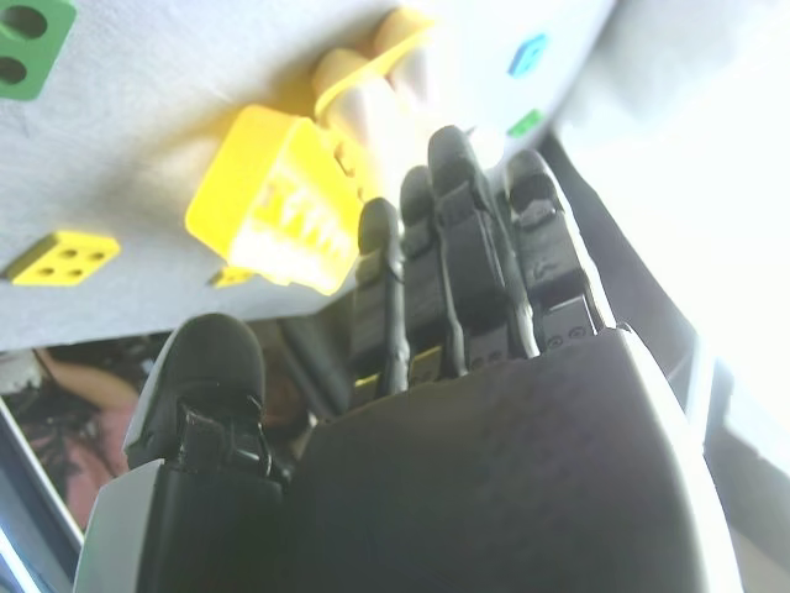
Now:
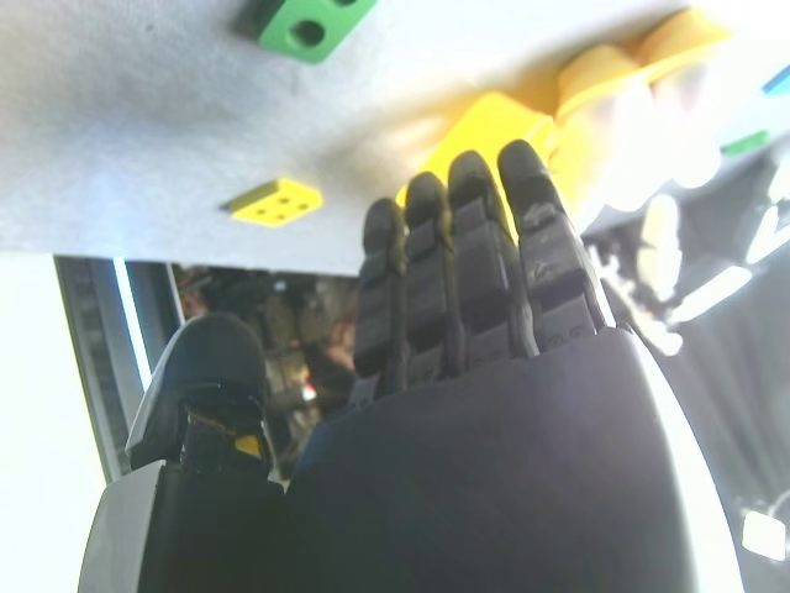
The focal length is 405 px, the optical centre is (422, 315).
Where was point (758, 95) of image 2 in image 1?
[506, 77]
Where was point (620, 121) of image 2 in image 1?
[369, 110]
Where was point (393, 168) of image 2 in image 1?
[185, 199]
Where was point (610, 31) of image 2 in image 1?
[338, 34]
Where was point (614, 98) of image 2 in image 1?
[358, 92]
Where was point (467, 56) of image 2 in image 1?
[205, 73]
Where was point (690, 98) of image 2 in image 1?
[421, 80]
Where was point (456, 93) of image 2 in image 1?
[214, 111]
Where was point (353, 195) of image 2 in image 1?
[156, 235]
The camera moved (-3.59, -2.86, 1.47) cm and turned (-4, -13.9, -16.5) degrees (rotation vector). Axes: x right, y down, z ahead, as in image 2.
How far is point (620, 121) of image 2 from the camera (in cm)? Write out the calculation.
Same point in image 1: (369, 110)
Lens distortion: small
Corrected for the turn = (369, 110) rotated by (4, 13.9, 16.5) degrees = (535, 77)
Disparity in x = 535 - 620 = -85 px
Pixels from centre = 535 - 422 = 113 px
Depth = (focal length * move right - pixels from centre * move ahead) / disparity = (405 * (-3.59) - 113 * 1.47) / (-85) = (-1453.95 - 166.11) / (-85) = -1620.06 / (-85) = 19.1 cm
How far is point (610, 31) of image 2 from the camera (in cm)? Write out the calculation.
Same point in image 1: (338, 34)
Lens distortion: small
Corrected for the turn = (338, 34) rotated by (4, 13.9, 16.5) degrees = (526, -10)
Disparity in x = 526 - 610 = -84 px
Pixels from centre = 526 - 422 = 104 px
Depth = (focal length * move right - pixels from centre * move ahead) / disparity = (405 * (-3.59) - 104 * 1.47) / (-84) = (-1453.95 - 152.88) / (-84) = -1606.83 / (-84) = 19.1 cm
